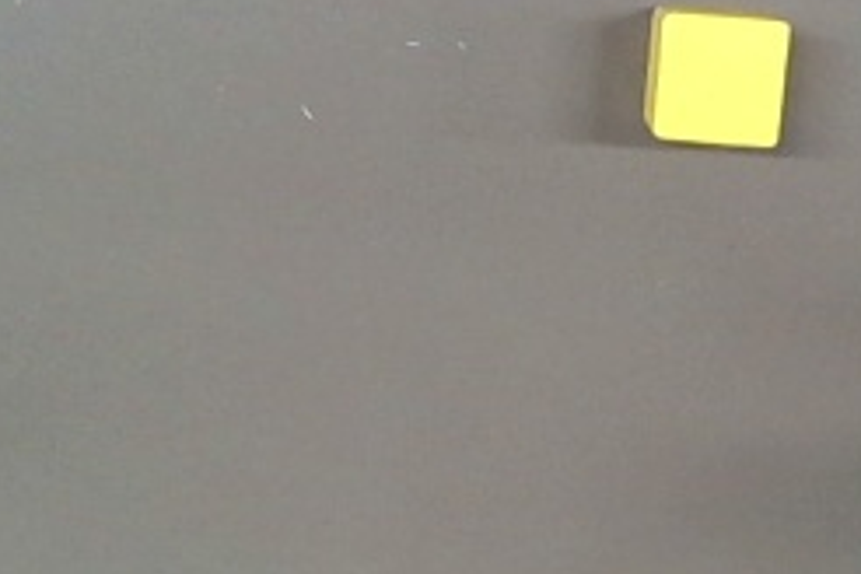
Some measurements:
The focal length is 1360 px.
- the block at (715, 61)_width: 0.054 metres
